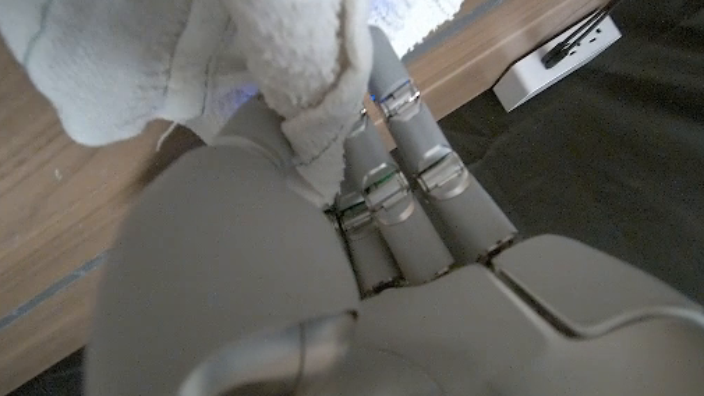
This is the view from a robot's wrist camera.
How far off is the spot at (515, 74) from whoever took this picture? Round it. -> 18in
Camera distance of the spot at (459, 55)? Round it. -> 12in
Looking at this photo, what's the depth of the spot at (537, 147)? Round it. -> 19in
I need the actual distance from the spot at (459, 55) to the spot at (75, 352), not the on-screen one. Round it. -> 26in
